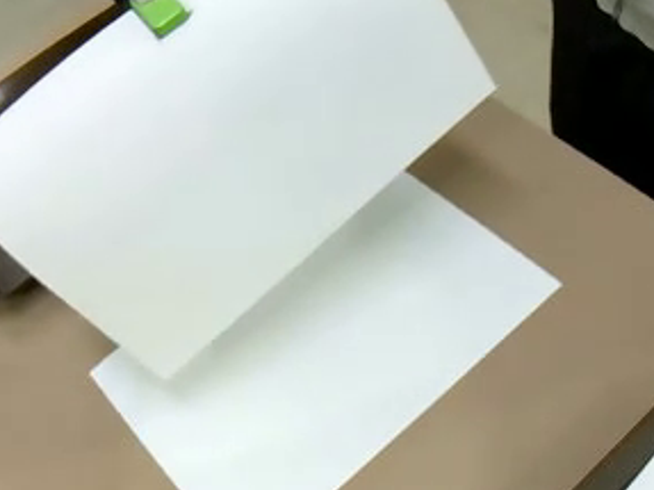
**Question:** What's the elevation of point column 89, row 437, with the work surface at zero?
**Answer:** 0 mm

